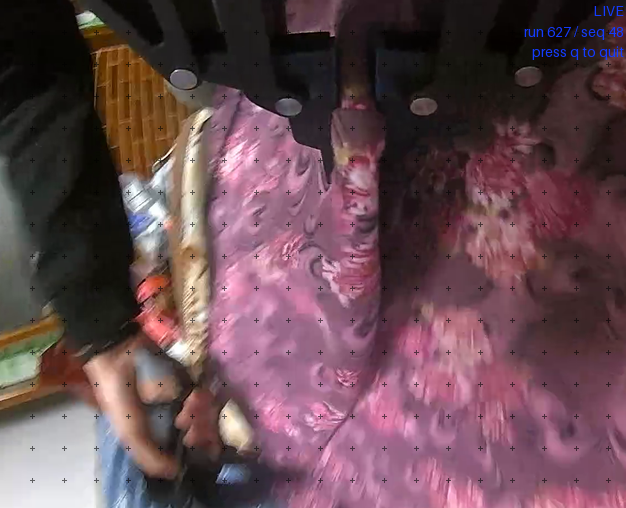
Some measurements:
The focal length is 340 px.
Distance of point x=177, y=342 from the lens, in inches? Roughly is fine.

about 25 in

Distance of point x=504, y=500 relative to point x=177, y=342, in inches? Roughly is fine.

about 26 in

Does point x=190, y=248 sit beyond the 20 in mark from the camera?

no

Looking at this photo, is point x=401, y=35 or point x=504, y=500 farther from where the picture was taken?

point x=504, y=500

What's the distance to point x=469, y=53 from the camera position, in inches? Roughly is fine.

about 2 in

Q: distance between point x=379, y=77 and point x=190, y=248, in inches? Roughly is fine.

about 16 in

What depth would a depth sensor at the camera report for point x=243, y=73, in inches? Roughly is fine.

about 3 in

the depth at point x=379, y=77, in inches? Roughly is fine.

about 3 in

